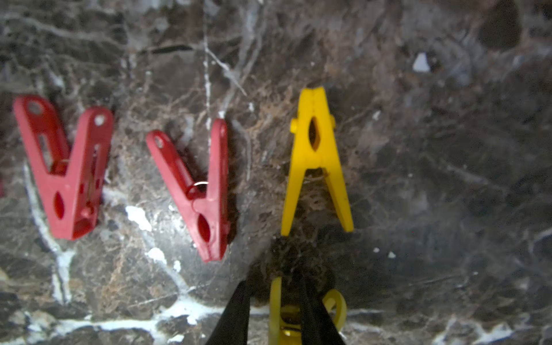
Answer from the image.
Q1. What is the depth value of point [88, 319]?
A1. Around 10.7cm.

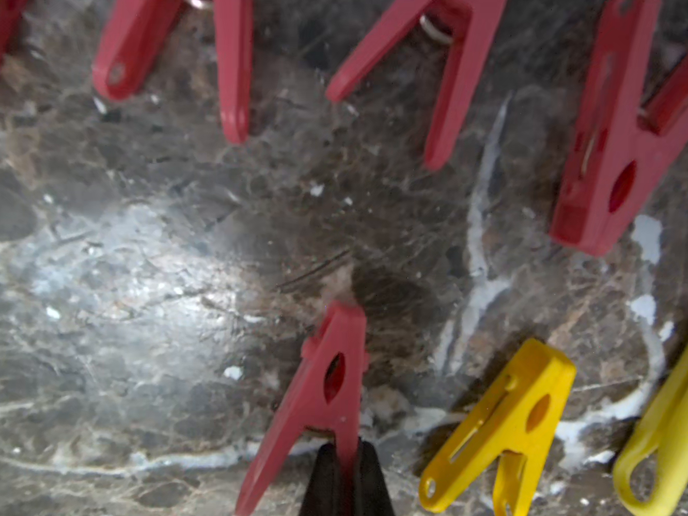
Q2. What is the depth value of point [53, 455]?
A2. Around 10.1cm.

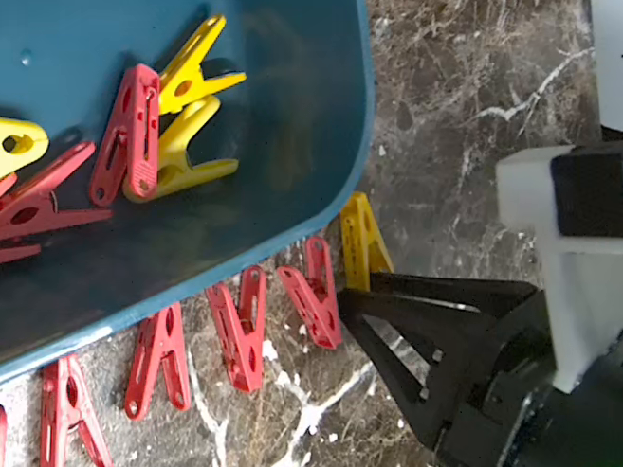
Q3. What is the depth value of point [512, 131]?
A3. Around 54.8cm.

